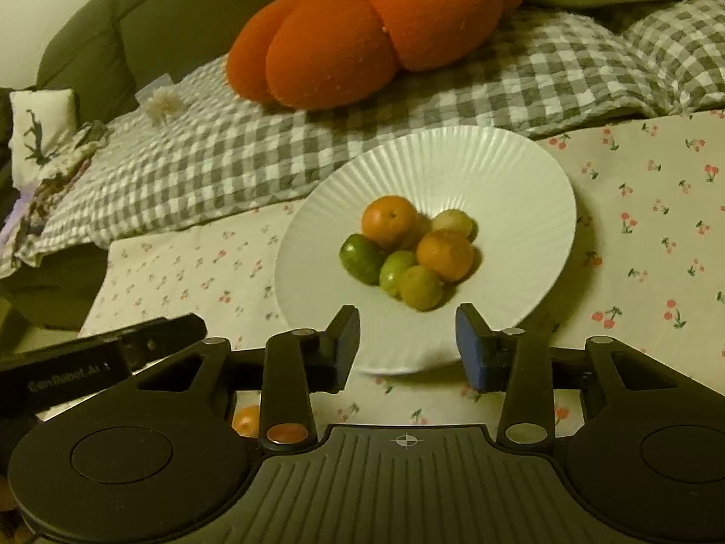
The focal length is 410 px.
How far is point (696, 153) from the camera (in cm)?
26.3
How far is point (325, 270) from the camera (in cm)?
29.2
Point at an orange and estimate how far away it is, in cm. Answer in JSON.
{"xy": [445, 252], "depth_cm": 25.4}
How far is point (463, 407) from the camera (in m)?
0.21
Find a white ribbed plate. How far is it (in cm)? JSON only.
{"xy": [487, 172], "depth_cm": 30.5}
